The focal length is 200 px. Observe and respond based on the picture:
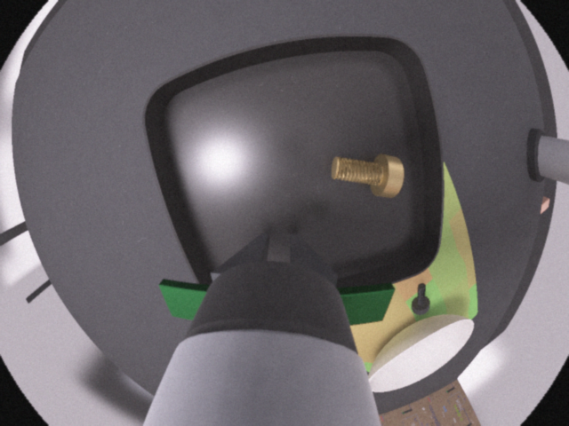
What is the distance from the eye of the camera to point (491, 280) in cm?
19.0

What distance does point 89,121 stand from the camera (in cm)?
12.7

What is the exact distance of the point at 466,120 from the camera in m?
0.124

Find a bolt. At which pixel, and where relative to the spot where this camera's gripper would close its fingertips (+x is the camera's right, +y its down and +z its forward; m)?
(372,173), offset (0.062, -0.046, -0.030)

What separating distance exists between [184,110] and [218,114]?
3.1 centimetres

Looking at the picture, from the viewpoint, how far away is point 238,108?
0.129m

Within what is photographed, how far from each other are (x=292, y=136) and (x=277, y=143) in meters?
0.012

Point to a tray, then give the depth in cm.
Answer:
[281, 145], 13.8 cm

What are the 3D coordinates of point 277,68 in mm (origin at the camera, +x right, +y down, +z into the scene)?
(-5, -107, 119)

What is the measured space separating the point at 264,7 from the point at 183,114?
4.66 inches

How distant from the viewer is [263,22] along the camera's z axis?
0.351ft

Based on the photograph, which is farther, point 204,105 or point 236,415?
point 204,105

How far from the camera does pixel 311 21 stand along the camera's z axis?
106 millimetres

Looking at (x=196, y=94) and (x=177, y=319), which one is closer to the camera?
(x=196, y=94)

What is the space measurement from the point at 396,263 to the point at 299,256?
123mm

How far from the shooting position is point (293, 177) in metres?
0.145

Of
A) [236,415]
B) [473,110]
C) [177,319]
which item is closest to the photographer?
[236,415]

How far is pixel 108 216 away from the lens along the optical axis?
16.2 centimetres

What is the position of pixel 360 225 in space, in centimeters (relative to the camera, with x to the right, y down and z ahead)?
(6.3, 1.1, 15.6)

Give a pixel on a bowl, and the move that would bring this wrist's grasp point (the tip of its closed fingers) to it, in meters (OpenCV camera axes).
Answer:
(420, 354), offset (0.233, 0.221, 0.066)
